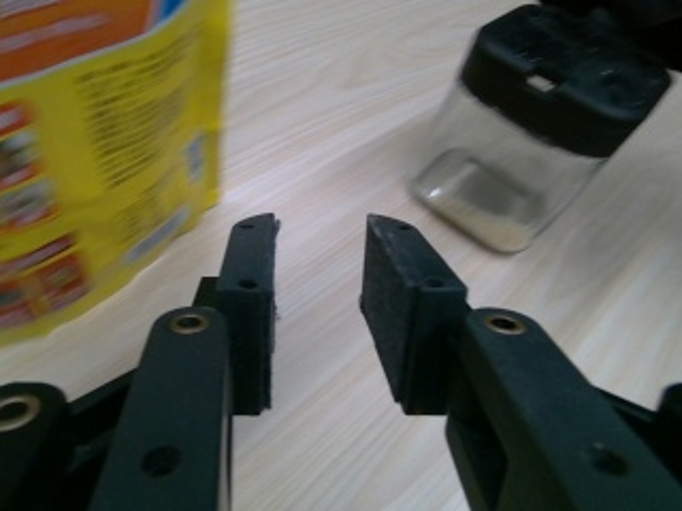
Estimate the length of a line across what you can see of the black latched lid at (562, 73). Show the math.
Physical size ≈ 7.0 cm
Endpoints: (487, 23), (637, 124)
Apparent size = √((637 − 487)² + (124 − 23)²) = 181 px
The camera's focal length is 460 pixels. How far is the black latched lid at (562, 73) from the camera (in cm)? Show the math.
Distance = focal length × physical size / apparent size = 460 × 7.0 / 181 = 17.8 cm
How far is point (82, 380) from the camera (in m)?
0.166
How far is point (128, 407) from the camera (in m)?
0.057
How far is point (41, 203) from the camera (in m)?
0.129
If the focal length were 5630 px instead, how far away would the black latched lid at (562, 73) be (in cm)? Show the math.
Distance = focal length × physical size / apparent size = 5630 × 7.0 / 181 = 217.7 cm
